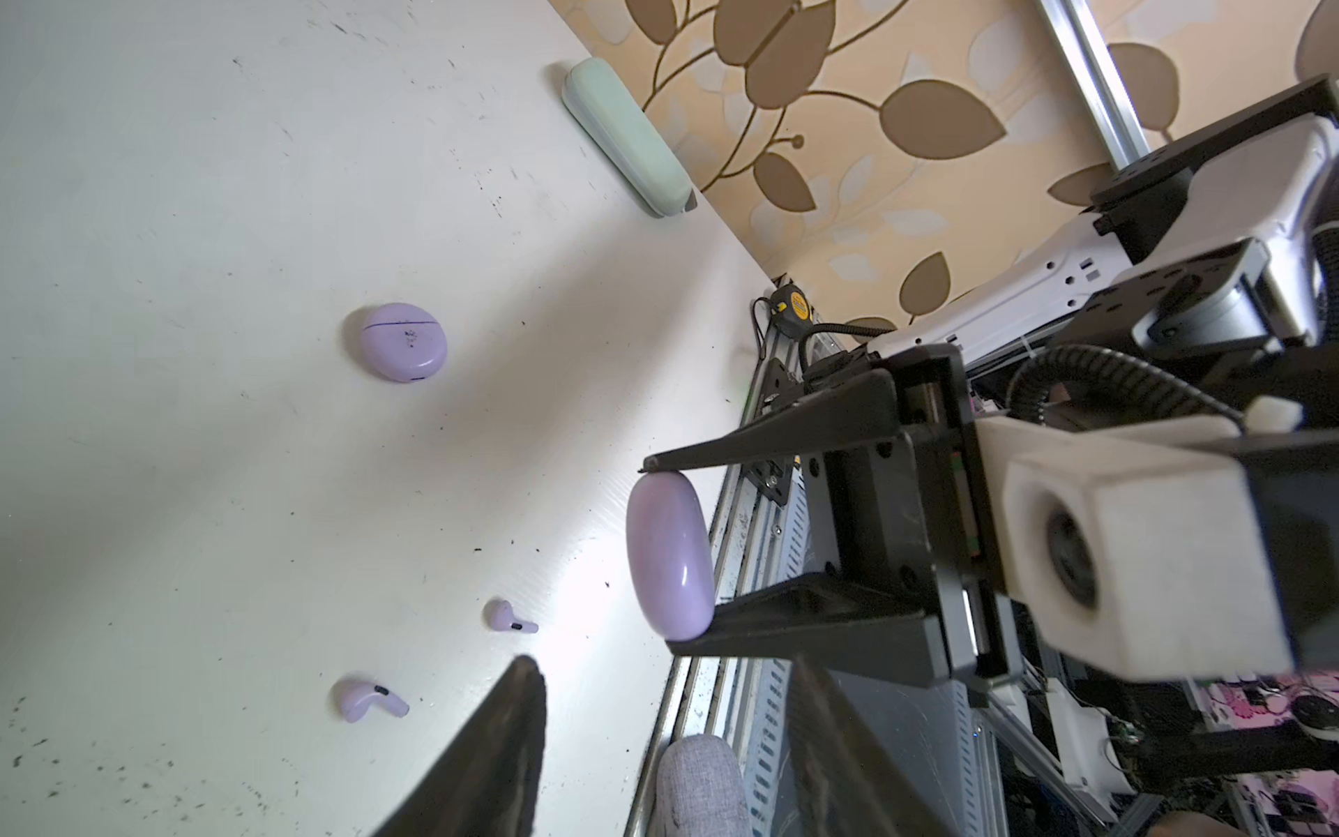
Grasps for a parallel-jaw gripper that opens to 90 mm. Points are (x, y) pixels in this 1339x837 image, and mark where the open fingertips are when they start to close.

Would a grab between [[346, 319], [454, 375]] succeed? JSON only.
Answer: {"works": true}

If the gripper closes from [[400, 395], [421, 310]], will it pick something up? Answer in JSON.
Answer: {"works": true}

